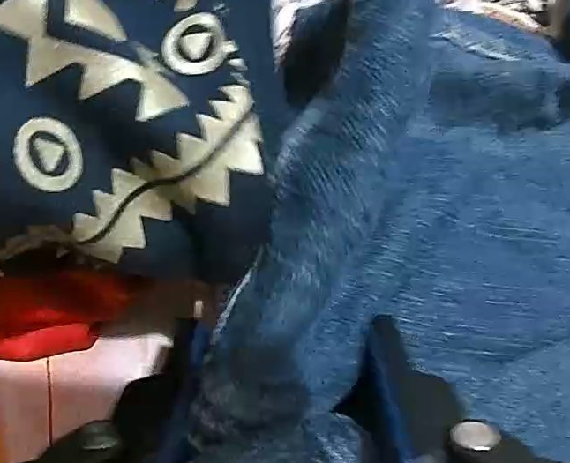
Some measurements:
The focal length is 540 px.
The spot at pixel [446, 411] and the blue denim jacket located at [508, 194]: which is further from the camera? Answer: blue denim jacket located at [508, 194]
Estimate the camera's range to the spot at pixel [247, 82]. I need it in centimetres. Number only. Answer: 9.6
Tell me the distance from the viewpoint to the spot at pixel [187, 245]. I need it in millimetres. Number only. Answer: 96
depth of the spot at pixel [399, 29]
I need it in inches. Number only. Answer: 5.5
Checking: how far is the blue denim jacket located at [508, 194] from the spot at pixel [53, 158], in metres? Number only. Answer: 0.118
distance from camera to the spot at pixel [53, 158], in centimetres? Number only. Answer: 7.8
